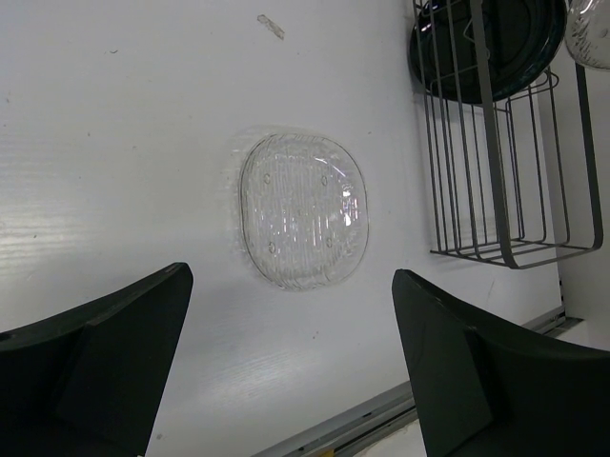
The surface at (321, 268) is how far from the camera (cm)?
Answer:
Close to 36.8 centimeters.
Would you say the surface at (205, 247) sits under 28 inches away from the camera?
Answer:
Yes
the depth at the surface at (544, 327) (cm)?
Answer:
It's 62.1 centimeters away.
